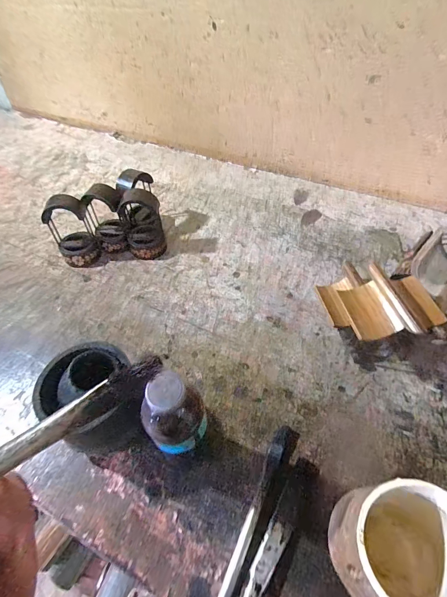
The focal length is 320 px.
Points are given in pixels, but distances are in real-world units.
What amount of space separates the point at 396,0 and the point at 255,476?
0.685 meters

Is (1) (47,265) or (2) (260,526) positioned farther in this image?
(1) (47,265)

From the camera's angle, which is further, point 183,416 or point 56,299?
point 56,299

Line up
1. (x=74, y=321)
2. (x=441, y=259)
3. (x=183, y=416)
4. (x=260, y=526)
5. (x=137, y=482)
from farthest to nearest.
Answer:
(x=74, y=321)
(x=441, y=259)
(x=137, y=482)
(x=260, y=526)
(x=183, y=416)

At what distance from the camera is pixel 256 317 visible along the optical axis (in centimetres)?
52.1

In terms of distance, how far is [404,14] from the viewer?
1.575 ft

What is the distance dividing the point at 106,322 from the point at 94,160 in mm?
528

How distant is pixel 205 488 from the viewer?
37.6 cm

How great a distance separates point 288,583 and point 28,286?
0.579 meters

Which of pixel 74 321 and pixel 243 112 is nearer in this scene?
pixel 74 321

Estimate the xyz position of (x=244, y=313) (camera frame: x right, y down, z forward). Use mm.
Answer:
(34, 25, 526)

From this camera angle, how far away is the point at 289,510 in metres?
0.351

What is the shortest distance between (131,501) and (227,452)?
12.1 centimetres

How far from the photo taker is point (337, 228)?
636 millimetres

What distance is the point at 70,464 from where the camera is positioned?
0.396 meters

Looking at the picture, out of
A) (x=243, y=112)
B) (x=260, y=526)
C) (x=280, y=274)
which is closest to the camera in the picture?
(x=260, y=526)

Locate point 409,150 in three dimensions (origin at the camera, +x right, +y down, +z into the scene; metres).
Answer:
(0.346, -0.276, 0.606)

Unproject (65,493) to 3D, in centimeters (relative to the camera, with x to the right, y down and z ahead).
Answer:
(-18.3, 22.6, 37.7)

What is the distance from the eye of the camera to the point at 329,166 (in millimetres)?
695

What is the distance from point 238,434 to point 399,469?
0.628 feet

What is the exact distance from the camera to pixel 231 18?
0.588 meters

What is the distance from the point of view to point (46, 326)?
0.525 m

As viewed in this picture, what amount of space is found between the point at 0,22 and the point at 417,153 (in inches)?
44.09
